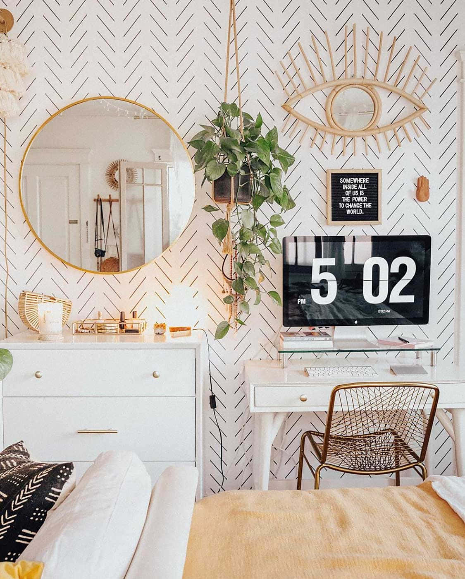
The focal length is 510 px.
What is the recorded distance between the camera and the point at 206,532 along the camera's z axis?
4.42ft

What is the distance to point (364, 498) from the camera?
5.03 ft

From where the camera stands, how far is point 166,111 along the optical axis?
2.71 meters

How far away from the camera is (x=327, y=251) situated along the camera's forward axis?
2.74 metres

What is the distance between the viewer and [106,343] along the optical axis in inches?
91.7

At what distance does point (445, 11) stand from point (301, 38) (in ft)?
2.61

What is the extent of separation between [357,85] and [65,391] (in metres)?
2.17

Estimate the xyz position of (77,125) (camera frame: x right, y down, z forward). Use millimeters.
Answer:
(-821, -865, 2678)

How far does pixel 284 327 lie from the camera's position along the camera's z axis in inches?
110

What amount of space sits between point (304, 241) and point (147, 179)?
35.5 inches

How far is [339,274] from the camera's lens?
2.75 m

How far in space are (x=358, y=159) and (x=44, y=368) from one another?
194 centimetres

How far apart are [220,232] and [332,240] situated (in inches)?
26.5

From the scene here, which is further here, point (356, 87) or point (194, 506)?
point (356, 87)

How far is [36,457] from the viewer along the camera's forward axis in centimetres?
235

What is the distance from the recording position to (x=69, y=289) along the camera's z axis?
2.77 m

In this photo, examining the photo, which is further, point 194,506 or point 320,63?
point 320,63

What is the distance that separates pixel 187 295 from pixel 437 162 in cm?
156

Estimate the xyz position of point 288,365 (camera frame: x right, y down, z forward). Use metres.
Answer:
(0.30, 0.40, 2.68)

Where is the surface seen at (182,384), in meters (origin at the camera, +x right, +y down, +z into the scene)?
(-0.23, 0.44, 2.34)

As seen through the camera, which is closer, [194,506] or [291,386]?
[194,506]
